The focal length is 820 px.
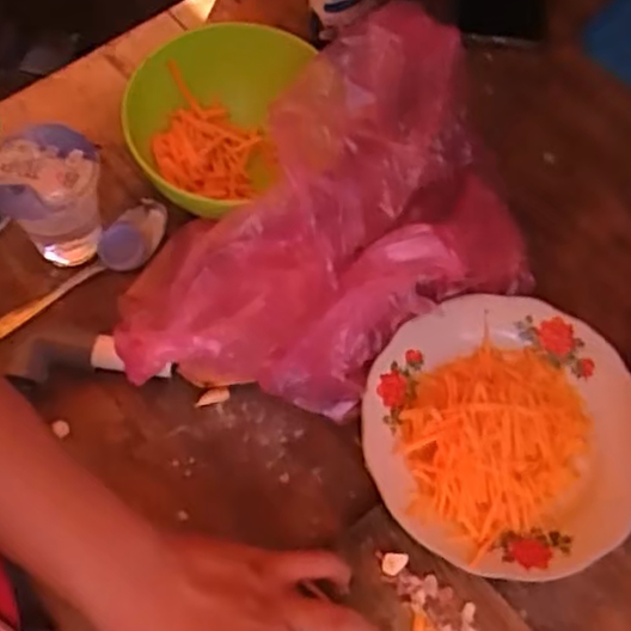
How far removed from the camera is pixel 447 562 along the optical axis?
1.600 feet

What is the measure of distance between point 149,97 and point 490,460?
347 mm

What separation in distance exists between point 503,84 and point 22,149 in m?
0.381

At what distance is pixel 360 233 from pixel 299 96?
9.6cm

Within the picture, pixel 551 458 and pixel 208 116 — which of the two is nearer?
pixel 551 458

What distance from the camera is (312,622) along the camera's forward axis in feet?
1.418

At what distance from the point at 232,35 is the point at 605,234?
0.310m

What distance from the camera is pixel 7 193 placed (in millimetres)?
510

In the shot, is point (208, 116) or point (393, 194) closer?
point (393, 194)

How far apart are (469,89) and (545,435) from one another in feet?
0.966

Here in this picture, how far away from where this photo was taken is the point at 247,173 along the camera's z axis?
618mm

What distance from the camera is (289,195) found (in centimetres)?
51.3

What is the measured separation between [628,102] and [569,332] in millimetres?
217

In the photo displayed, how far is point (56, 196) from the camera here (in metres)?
0.521

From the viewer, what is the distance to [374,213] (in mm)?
522

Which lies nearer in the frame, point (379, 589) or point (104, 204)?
point (379, 589)

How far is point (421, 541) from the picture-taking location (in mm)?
493

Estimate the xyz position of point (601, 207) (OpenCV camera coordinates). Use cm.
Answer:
(21.3, -8.1, 61.5)

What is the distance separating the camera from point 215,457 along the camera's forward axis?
53.7cm

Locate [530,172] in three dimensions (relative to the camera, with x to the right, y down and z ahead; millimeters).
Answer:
(165, -111, 636)

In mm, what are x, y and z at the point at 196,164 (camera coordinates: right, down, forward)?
(-85, -108, 581)
